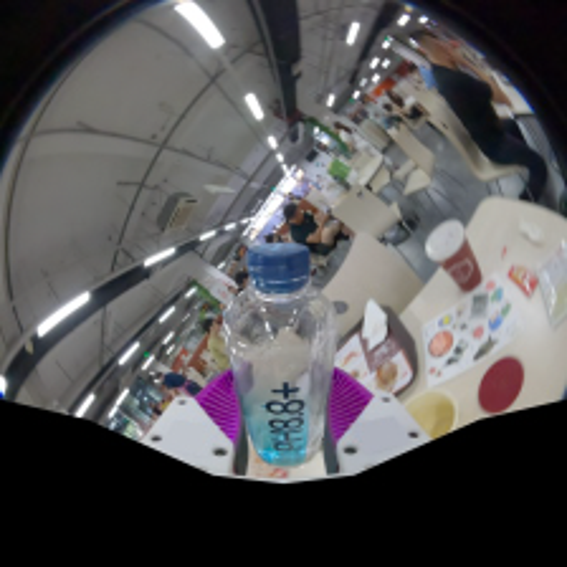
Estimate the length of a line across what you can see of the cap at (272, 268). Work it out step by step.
Physical size ≈ 2.4 cm
Edge pixels: (249, 268), (307, 268)
Size in the image = 307 − 249 = 58 px
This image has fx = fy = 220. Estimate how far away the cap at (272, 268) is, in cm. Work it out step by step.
Distance from the camera = focal length × physical size / size in the image = 220 × 2.4 / 58 = 9.1 cm
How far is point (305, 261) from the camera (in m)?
0.09
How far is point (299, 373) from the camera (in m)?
0.09
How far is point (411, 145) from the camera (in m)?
1.28
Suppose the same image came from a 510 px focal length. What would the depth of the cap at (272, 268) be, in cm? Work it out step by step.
Distance from the camera = focal length × physical size / size in the image = 510 × 2.4 / 58 = 21.1 cm
